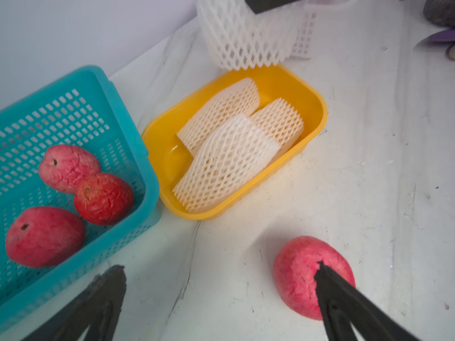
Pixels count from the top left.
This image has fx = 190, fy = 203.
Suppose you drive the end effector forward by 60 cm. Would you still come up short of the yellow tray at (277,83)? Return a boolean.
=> False
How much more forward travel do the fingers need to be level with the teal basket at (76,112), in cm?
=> About 25.6 cm.
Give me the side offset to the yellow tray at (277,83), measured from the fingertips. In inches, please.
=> Right 3.4 in.
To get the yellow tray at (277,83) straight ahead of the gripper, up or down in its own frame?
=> Up.
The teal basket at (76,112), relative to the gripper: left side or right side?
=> Left.
